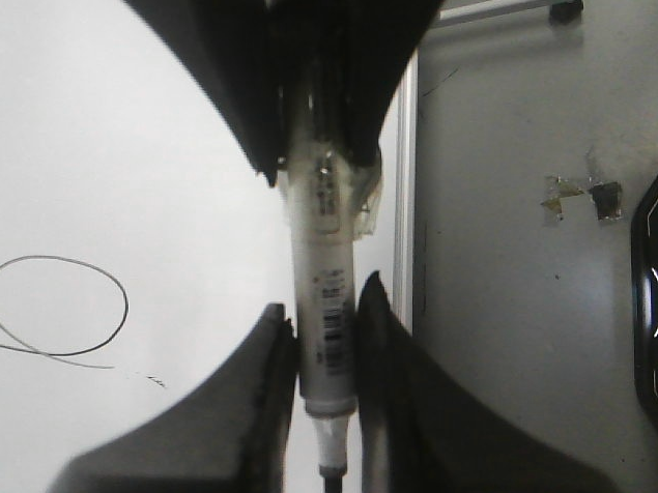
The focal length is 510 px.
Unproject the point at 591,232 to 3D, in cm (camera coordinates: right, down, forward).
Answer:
(46.9, -2.6, 91.6)

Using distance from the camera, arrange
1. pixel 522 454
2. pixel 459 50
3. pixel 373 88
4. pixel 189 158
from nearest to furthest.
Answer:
1. pixel 522 454
2. pixel 373 88
3. pixel 189 158
4. pixel 459 50

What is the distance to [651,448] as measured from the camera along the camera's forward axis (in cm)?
83.9

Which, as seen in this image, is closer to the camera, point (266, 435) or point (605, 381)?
point (266, 435)

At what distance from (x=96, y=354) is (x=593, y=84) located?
98.2 cm

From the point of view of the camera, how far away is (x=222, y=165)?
1.050 ft

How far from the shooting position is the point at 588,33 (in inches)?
38.11

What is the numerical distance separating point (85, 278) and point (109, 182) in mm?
54

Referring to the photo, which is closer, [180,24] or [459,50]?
[180,24]

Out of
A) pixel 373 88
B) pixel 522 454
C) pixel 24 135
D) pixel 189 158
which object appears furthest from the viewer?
pixel 189 158

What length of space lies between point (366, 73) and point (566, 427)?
967 millimetres

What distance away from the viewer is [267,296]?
331 mm

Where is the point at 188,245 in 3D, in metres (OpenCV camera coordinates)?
(-0.085, 0.000, 0.307)

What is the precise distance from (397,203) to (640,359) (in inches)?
26.53

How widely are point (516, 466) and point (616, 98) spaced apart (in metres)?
1.044

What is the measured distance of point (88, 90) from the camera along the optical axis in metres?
0.283

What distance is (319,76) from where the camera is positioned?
0.100 m

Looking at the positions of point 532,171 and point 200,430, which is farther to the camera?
point 532,171

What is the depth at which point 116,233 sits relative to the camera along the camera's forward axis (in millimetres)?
287

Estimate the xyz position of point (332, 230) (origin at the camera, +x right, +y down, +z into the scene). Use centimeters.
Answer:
(0.1, -0.4, 11.9)

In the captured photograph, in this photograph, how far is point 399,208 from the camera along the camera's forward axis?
0.395 m

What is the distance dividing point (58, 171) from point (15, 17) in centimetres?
8.4

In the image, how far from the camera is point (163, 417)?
0.242 feet
